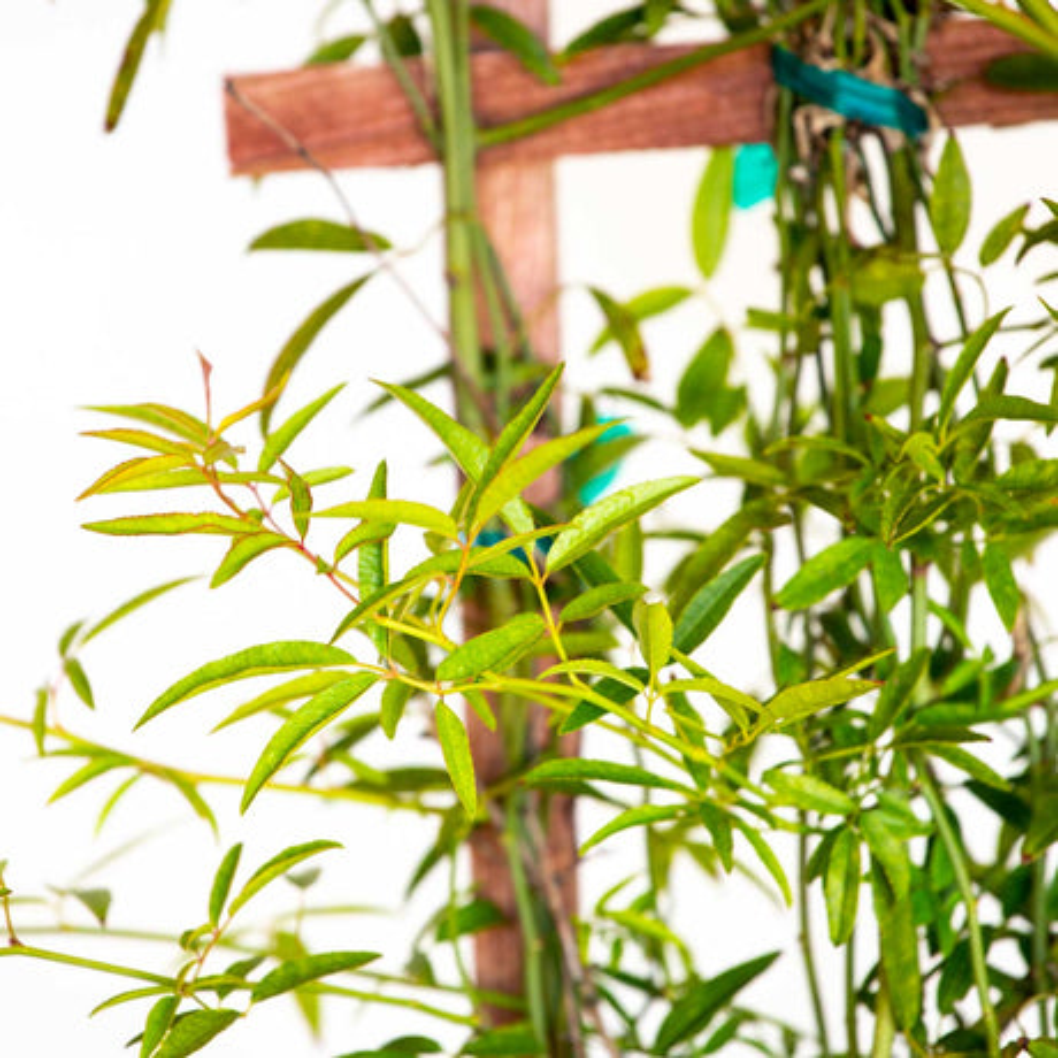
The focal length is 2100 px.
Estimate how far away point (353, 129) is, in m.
0.668
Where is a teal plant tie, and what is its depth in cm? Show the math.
Location: (849, 95)
Opposite edges: (771, 63), (928, 125)
Span in pixels = √((928 − 771)² + (125 − 63)²) = 169 px
Real span ≈ 4.9 cm
Depth = focal length × real span / span in pixels = 2100 × 4.9 / 169 = 60.9 cm
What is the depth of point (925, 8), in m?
0.627
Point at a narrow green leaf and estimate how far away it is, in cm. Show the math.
Location: (249, 668)
Opposite edges: (139, 721), (350, 654)
Span in pixels = √((350 − 139)² + (721 − 654)²) = 221 px
Real span ≈ 4.3 cm
Depth = focal length × real span / span in pixels = 2100 × 4.3 / 221 = 40.9 cm
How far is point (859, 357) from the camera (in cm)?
60.3
